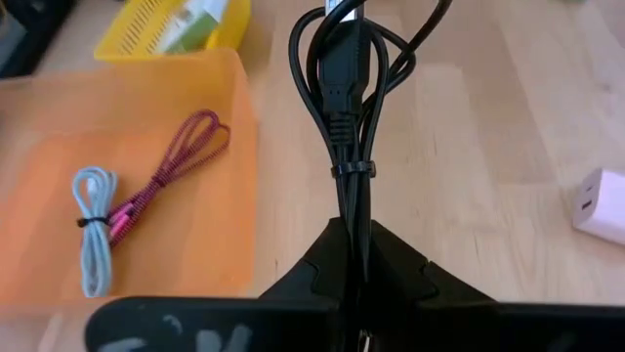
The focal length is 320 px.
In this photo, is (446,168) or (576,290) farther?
(446,168)

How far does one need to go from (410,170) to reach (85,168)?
0.878 ft

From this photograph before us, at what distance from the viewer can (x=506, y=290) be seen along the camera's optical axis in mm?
199

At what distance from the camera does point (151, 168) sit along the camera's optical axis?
0.920 ft

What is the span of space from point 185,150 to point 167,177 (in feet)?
0.091

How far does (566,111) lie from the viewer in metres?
0.260

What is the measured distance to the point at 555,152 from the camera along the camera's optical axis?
244mm

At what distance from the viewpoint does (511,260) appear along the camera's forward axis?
0.684ft

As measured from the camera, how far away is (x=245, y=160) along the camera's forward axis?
24.3 centimetres

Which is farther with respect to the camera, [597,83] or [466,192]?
[597,83]

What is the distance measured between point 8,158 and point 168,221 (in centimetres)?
18.4

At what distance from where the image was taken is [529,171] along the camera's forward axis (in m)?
0.238

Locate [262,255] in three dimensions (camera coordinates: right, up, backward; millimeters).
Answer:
(-39, -55, -229)

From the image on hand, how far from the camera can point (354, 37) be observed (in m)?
0.104

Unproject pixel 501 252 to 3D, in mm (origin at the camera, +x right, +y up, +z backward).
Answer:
(125, -50, -211)

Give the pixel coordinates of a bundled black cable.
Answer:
(348, 88)

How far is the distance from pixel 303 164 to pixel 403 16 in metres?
0.210

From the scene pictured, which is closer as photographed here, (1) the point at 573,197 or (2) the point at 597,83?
(1) the point at 573,197
